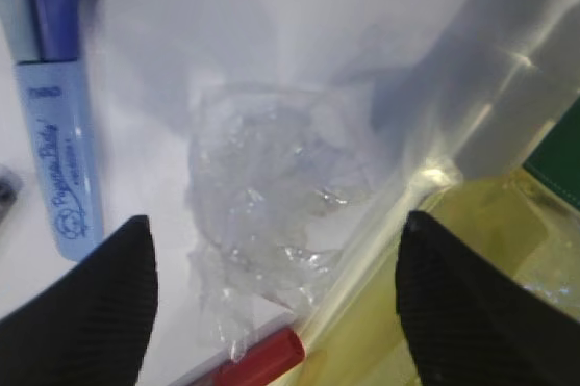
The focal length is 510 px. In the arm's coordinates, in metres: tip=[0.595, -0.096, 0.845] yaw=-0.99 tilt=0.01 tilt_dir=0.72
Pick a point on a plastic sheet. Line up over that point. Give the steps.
Plastic sheet: at (268, 193)
Where the gripper would land: (271, 140)
Offset right in the picture ≈ -0.001 m
Offset up in the picture ≈ -0.018 m
Picture right, in the arm's axes = (cos(yaw), sin(yaw)) = (cos(-0.99), sin(-0.99)) = (0.549, -0.836)
Picture up, in the arm's axes = (-sin(yaw), cos(yaw)) = (0.836, 0.549)
Move = offset right * picture right + offset up * picture up = -0.001 * (0.549, -0.836) + (-0.018) * (0.836, 0.549) = (-0.016, -0.009) m
Goal = tip + move = (0.595, -0.096) + (-0.016, -0.009) = (0.579, -0.105) m
Distance to move = sqrt((-0.016)^2 + (-0.009)^2) = 0.018 m
Lined up before moving (within 0.02 m)? 0.018 < 0.02, so yes
